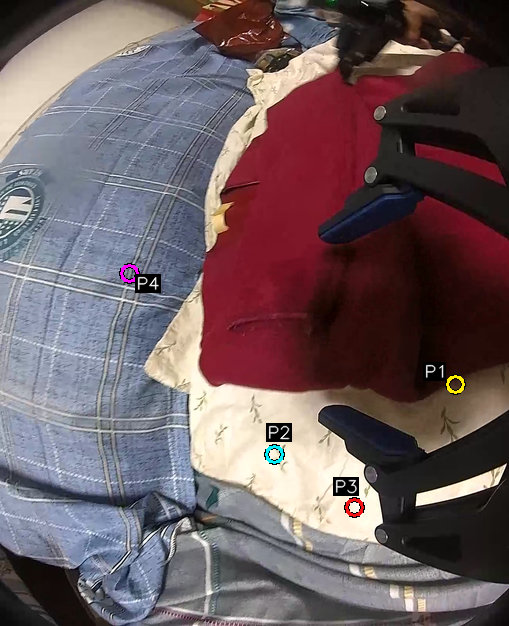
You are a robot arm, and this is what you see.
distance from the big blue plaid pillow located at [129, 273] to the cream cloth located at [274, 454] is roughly 23.5 centimeters
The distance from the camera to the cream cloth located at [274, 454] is 16.3 centimeters.
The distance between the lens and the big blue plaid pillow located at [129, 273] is 24.3 centimeters.
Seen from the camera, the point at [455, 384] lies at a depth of 9.4 centimeters.
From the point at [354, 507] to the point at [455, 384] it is 9.7 centimeters.
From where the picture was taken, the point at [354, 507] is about 11.1 centimeters away.
